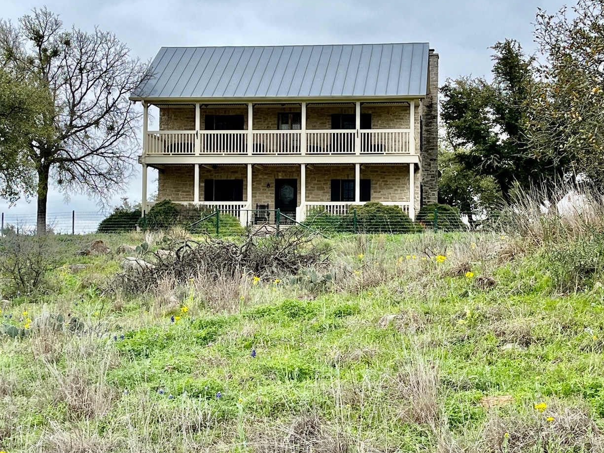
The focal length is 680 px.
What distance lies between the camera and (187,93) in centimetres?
2724

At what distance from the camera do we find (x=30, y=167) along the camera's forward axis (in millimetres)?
23546

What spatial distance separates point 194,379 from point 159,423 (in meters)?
0.91

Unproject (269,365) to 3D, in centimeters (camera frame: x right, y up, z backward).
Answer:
(-26, -113, -555)

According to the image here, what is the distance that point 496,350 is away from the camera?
5.74 meters

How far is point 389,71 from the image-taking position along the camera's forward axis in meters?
27.6

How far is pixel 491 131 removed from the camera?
3374cm

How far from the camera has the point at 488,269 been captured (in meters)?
8.24

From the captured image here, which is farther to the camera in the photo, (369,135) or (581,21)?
(369,135)

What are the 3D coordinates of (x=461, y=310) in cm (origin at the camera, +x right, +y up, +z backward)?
(160, -85, -681)

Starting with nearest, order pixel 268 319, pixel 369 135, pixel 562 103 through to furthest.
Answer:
pixel 268 319, pixel 562 103, pixel 369 135

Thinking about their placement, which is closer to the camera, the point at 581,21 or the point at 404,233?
the point at 581,21

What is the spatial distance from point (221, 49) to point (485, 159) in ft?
45.3

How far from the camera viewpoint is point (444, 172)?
136 ft

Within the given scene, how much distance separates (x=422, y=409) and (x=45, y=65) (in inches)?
1102

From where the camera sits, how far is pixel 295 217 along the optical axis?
27157 millimetres

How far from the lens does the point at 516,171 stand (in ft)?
109

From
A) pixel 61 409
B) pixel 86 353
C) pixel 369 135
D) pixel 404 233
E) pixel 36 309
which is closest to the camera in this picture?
pixel 61 409

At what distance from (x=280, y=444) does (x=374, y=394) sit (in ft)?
3.04

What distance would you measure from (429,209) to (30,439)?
22.6 m

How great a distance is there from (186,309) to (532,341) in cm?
396

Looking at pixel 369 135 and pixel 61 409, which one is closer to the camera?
pixel 61 409

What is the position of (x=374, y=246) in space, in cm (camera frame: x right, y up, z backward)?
(135, -37, -1250)
